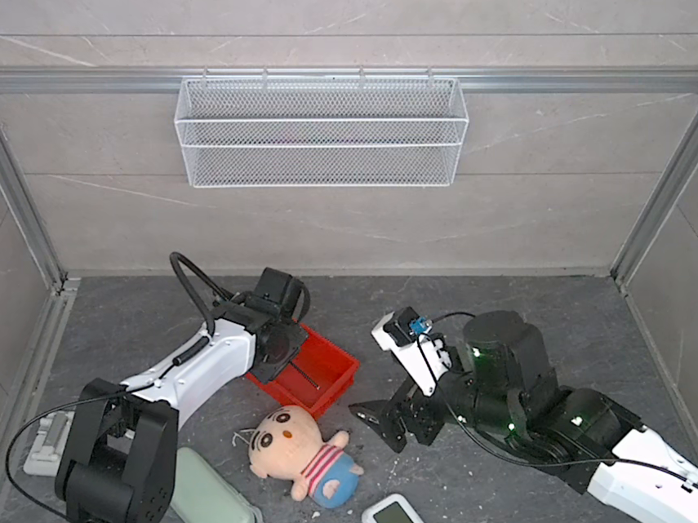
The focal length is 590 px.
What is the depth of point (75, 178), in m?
1.094
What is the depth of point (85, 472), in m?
0.543
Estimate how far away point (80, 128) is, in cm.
102.3
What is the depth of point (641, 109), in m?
0.998
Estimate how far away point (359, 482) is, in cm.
91.1
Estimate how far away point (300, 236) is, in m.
1.205
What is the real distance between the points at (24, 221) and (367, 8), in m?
0.727
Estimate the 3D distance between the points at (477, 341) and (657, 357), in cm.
80.9
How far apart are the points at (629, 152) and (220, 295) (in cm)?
77.3
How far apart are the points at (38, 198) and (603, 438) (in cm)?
104.3
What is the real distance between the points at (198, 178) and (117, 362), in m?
0.375
